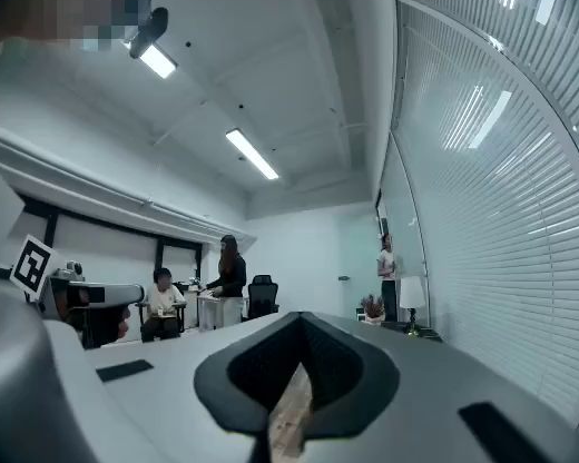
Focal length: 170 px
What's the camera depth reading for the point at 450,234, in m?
0.67

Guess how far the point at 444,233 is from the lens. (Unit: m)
0.72

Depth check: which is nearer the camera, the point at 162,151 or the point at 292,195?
point at 162,151

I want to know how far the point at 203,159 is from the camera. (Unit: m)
3.16

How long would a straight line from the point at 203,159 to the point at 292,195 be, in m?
2.14

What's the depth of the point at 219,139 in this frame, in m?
2.72

